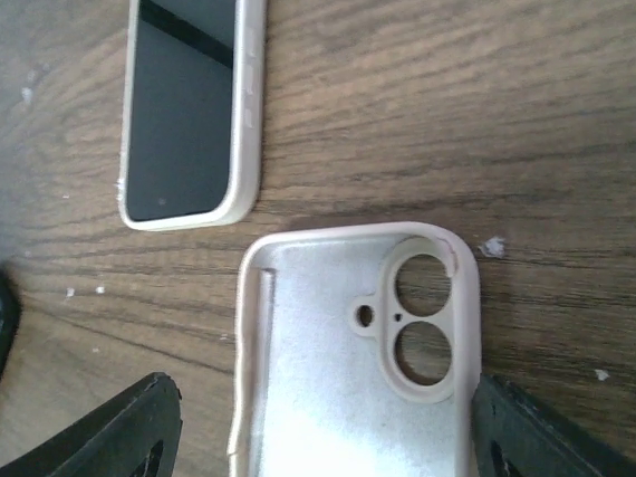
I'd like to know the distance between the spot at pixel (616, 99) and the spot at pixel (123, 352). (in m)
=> 0.208
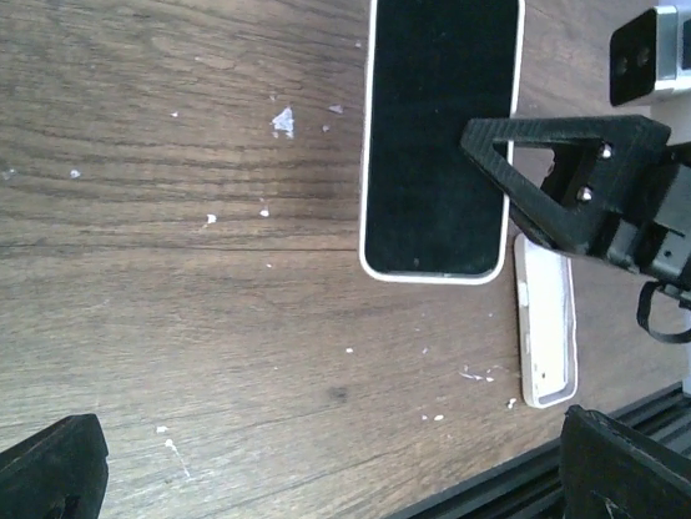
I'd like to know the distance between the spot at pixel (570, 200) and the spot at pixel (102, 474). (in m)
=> 0.221
